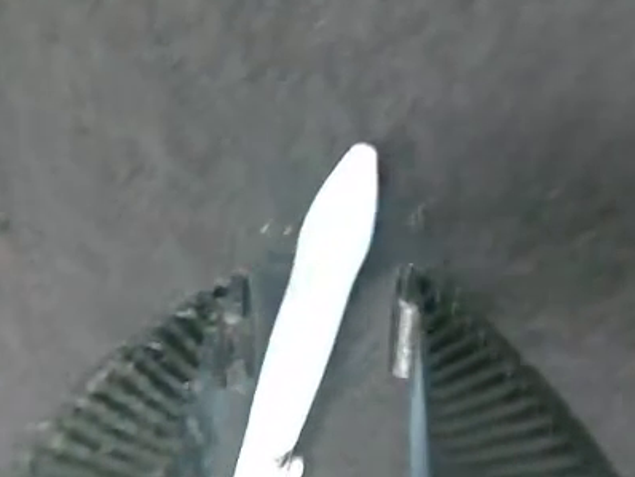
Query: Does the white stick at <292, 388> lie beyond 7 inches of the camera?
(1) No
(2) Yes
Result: 1
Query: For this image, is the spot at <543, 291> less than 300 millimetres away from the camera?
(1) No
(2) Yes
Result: 2
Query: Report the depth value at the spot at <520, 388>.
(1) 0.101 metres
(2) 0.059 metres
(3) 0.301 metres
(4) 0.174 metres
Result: 1
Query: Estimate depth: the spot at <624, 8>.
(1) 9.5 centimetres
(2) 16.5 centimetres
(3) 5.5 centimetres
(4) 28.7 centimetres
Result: 1
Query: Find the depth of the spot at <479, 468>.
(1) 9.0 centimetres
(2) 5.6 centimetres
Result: 1
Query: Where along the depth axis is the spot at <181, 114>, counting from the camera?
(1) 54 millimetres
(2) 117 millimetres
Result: 2
